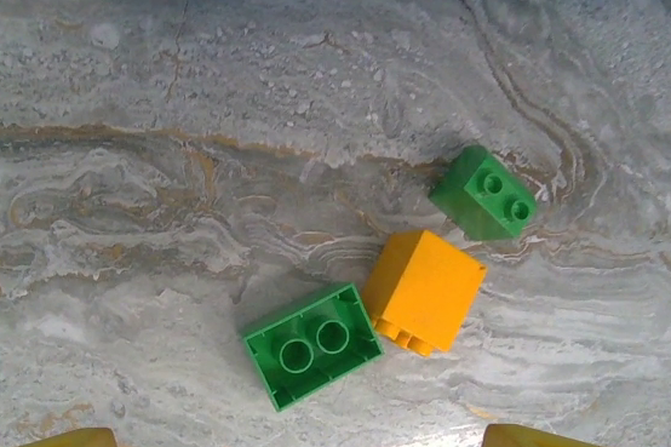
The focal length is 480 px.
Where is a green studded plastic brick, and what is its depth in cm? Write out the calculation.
Location: (317, 339)
Opposite edges: (258, 370), (367, 317)
Apparent size = √((367 - 258)² + (370 - 317)²) = 121 px
Actual size ≈ 4.9 cm
Depth = focal length · actual size / apparent size = 480 · 4.9 / 121 = 19.4 cm
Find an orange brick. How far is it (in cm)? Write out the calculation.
Location: (423, 285)
Opposite edges: (395, 342), (445, 241)
Apparent size = √((445 - 395)² + (342 - 241)²) = 113 px
Actual size ≈ 4.5 cm
Depth = focal length · actual size / apparent size = 480 · 4.5 / 113 = 19.1 cm
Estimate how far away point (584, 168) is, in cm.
23.4
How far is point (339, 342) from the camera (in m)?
0.19
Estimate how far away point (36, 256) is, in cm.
18.0
